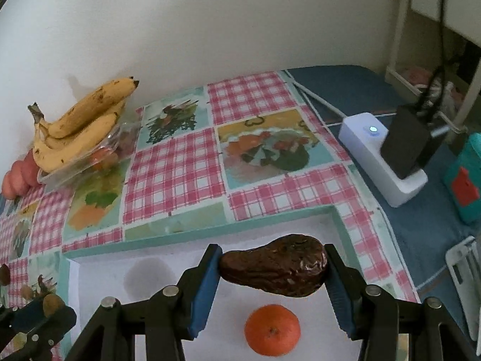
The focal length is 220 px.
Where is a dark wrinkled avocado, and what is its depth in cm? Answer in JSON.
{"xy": [291, 265], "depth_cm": 9.5}
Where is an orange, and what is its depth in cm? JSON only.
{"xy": [271, 328], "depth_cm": 12.0}
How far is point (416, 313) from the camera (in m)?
0.062
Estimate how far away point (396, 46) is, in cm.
31.0
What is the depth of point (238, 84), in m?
0.327
